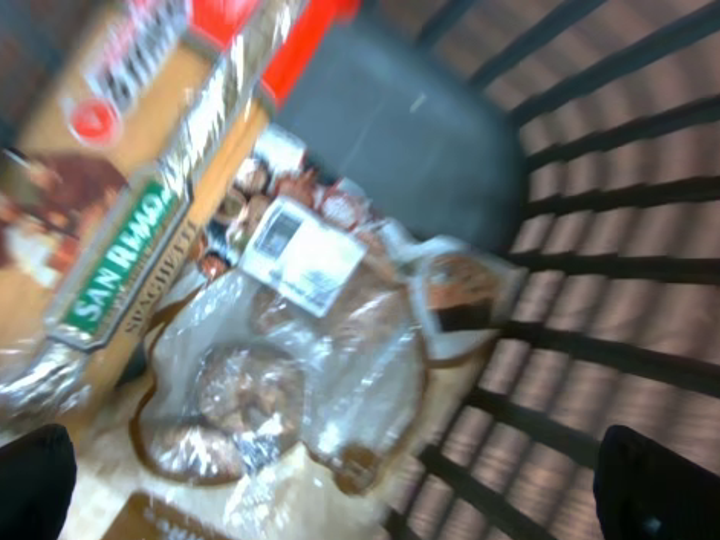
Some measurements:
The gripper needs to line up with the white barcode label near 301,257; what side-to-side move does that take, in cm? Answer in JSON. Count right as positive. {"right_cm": -1.1}
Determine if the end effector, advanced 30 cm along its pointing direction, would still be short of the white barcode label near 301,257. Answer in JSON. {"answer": false}
